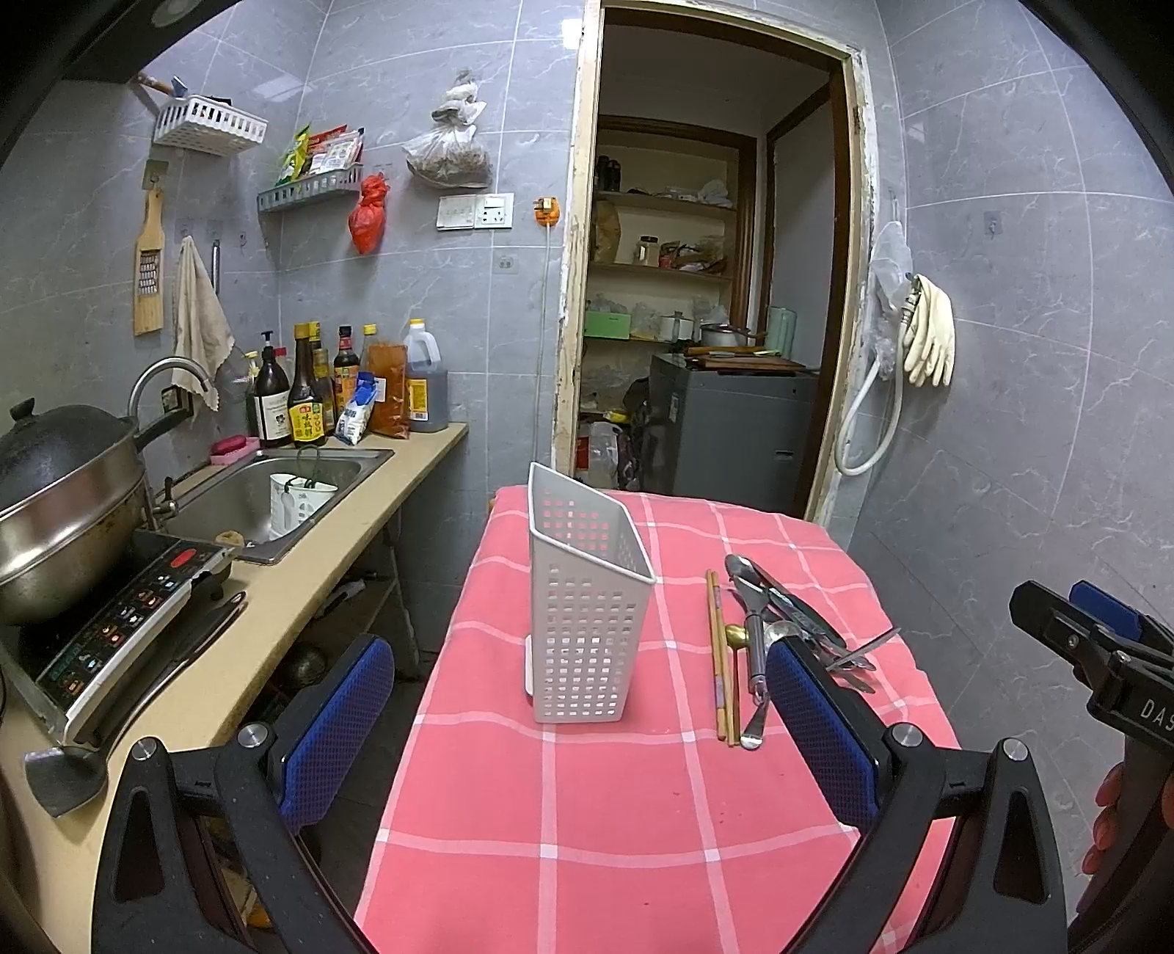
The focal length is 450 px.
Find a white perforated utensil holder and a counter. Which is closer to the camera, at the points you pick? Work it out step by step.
White perforated utensil holder: at (588, 610), depth ≈ 27.2 cm
Counter: at (243, 639), depth ≈ 34.0 cm
Depths: 27.2 < 34.0
Closer to the camera: white perforated utensil holder
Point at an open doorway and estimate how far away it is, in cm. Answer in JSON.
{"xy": [712, 294], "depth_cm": 208.0}
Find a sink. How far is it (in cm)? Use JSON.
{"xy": [227, 504], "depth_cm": 69.4}
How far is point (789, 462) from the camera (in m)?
1.454
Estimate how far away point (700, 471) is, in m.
1.461
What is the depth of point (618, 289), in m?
2.104
